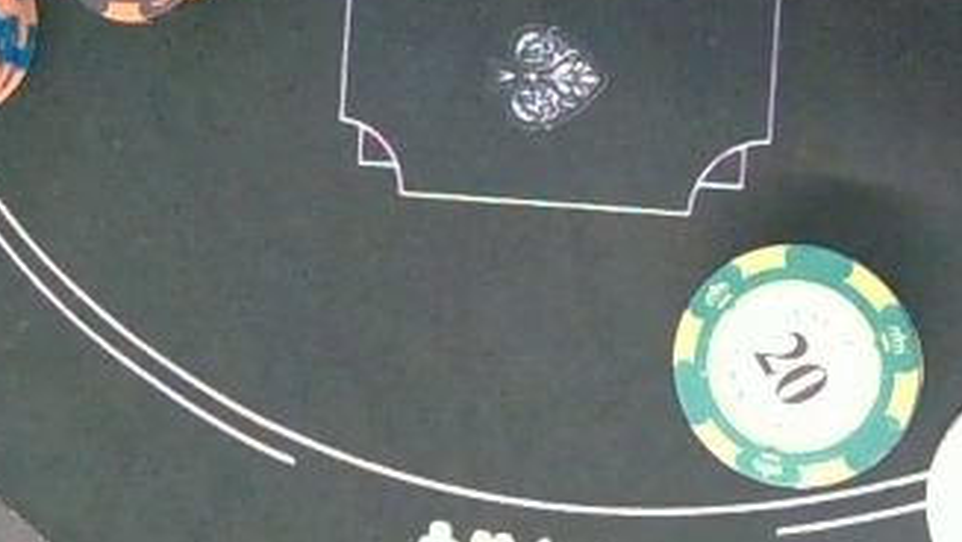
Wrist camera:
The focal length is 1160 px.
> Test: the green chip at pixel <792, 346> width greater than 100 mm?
no
